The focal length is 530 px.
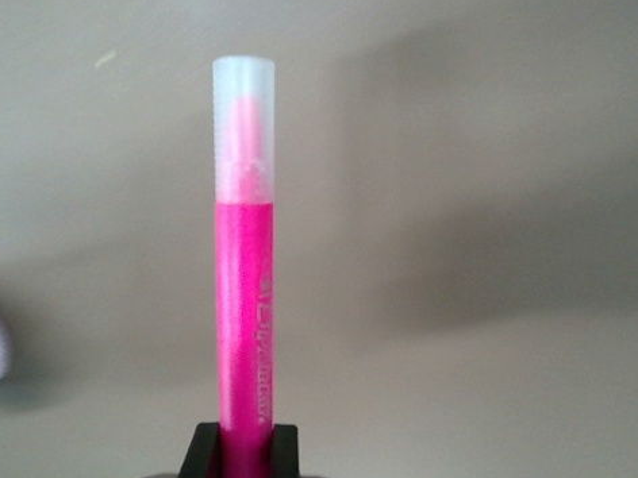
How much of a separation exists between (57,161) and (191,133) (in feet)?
0.23

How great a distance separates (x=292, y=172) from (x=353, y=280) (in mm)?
58

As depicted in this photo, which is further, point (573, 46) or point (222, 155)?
point (573, 46)

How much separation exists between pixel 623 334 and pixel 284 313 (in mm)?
153

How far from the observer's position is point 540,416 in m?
0.26

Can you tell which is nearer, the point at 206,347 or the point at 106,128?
the point at 106,128

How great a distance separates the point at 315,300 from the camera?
253 mm

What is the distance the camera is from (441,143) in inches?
8.43

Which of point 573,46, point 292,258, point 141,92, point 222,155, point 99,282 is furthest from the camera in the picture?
point 99,282

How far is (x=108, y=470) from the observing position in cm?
33.0

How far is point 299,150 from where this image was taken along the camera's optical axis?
0.22 metres

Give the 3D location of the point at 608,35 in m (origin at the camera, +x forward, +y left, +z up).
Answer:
(0.191, -0.100, 0.070)

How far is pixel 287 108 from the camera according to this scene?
0.22 meters

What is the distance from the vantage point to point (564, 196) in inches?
8.49

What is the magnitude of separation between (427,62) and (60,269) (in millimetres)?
206

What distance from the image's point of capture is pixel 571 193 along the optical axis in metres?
0.21

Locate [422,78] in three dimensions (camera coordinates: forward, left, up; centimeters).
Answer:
(20.5, -3.9, 6.1)

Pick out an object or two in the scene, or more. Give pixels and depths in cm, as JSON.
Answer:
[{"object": "magenta pen", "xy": [245, 292], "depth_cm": 13.4}]
